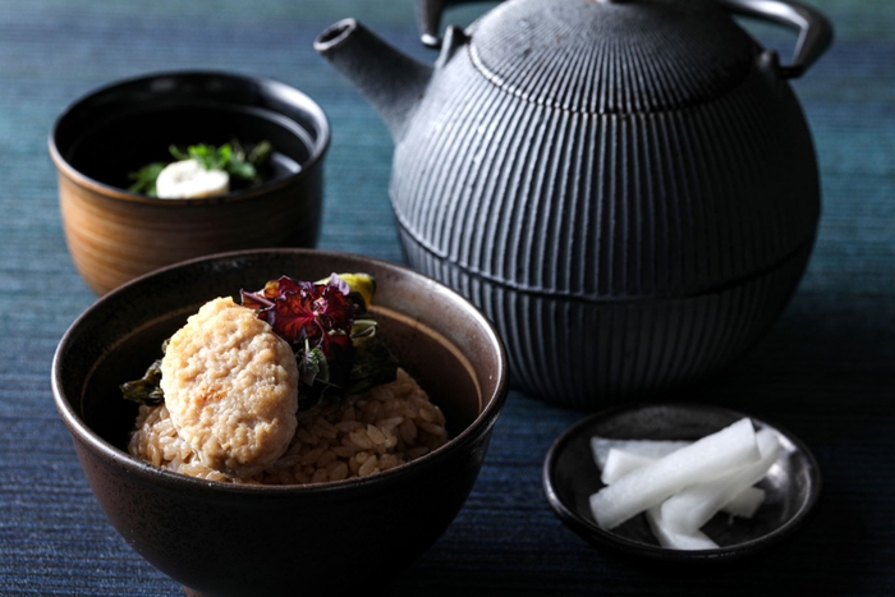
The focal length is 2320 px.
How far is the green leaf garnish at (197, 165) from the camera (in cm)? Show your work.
Opposite edges: (127, 176), (268, 163)
Real size ≈ 5.1 cm
Apparent size = √((268 − 127)² + (176 − 163)²) = 142 px
Depth = focal length × real size ÷ apparent size = 2320 × 5.1 ÷ 142 = 83.3 cm
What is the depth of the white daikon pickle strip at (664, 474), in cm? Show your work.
Opposite edges: (592, 515), (756, 437)
Real size ≈ 5.6 cm
Apparent size = √((756 − 592)² + (515 − 437)²) = 182 px
Depth = focal length × real size ÷ apparent size = 2320 × 5.6 ÷ 182 = 71.4 cm
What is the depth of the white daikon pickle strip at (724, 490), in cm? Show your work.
Opposite edges: (665, 528), (779, 443)
Real size ≈ 4.4 cm
Apparent size = √((779 − 665)² + (528 − 443)²) = 142 px
Depth = focal length × real size ÷ apparent size = 2320 × 4.4 ÷ 142 = 71.9 cm
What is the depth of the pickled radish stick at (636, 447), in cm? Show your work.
Opposite edges: (590, 439), (690, 443)
Real size ≈ 3.2 cm
Apparent size = √((690 − 590)² + (443 − 439)²) = 100 px
Depth = focal length × real size ÷ apparent size = 2320 × 3.2 ÷ 100 = 74.2 cm
